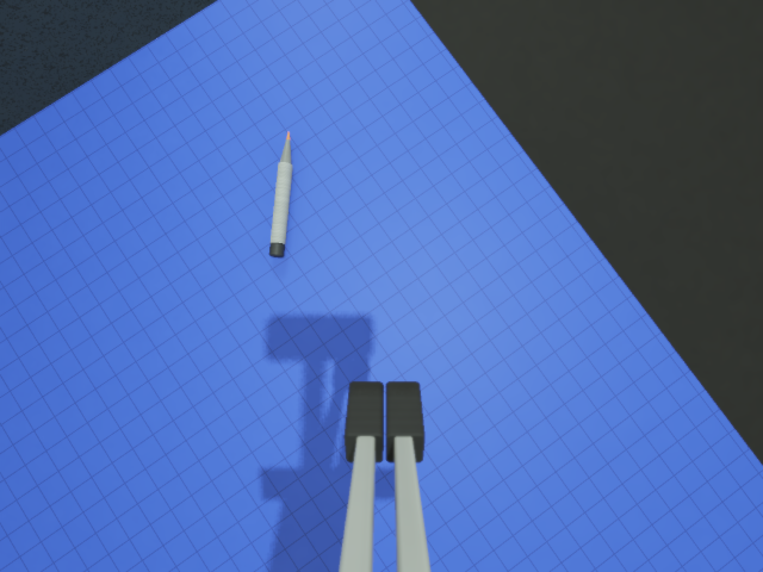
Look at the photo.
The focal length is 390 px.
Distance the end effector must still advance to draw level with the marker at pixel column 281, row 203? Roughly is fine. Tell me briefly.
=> About 19cm.
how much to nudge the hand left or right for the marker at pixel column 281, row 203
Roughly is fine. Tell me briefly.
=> For the marker at pixel column 281, row 203: 8cm left.
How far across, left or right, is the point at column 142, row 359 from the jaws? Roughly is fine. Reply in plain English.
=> 18cm left to line up with the point at column 142, row 359.
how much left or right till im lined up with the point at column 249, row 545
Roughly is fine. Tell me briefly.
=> 10cm left.
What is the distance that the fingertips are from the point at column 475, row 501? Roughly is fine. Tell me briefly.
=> The gap is 20cm.
